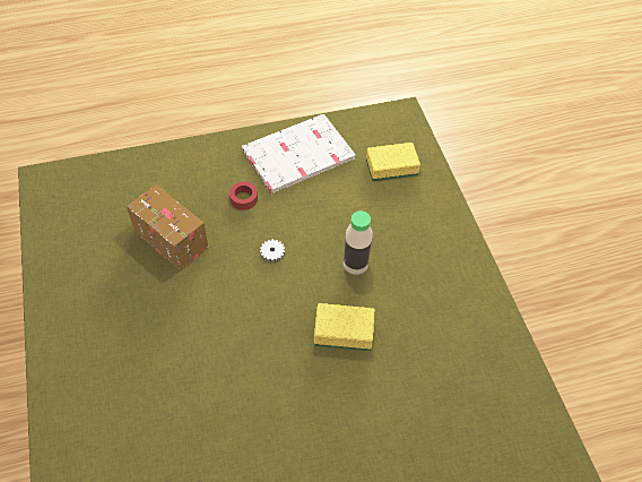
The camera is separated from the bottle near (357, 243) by 1.13 metres.
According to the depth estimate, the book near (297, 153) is 1.34 metres from the camera.
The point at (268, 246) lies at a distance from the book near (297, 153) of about 0.22 metres.
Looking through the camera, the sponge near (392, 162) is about 1.31 metres away.
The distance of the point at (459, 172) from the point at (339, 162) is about 0.93 metres.
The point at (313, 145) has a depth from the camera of 1.35 metres.
